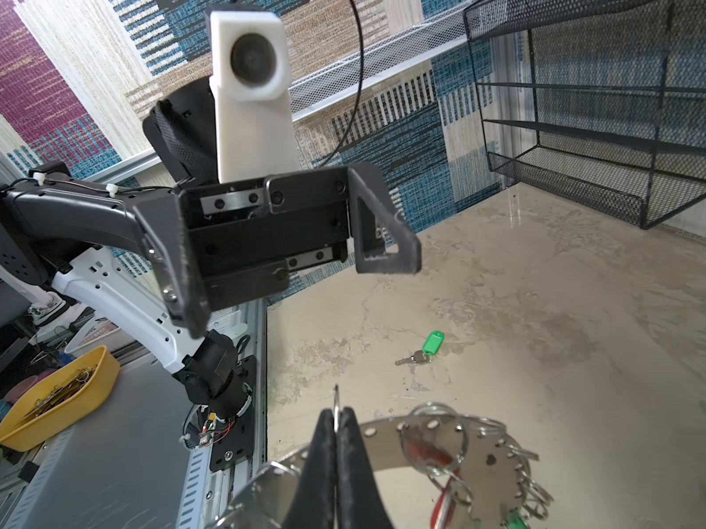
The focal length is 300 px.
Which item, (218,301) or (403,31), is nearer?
(218,301)

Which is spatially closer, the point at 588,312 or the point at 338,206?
the point at 338,206

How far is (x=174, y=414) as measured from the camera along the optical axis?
1.857 feet

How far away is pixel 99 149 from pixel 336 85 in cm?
49.0

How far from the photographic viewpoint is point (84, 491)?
0.501 metres

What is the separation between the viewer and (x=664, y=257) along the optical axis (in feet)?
1.549

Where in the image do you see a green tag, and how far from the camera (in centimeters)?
(428, 345), 49.1 centimeters

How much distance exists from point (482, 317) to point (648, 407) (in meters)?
0.202

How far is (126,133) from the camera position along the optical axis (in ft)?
1.861

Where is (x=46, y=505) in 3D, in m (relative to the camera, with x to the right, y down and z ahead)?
(-0.551, 0.405, 0.506)

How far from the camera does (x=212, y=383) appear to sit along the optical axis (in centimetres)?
45.2

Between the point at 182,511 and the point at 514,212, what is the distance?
2.606ft

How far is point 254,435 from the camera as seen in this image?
471 millimetres

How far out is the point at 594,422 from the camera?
345mm

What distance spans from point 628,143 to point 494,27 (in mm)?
290

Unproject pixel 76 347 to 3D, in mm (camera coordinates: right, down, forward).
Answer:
(-795, 222, 810)

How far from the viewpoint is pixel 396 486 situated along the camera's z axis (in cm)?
35.9

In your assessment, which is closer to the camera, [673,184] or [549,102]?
[673,184]
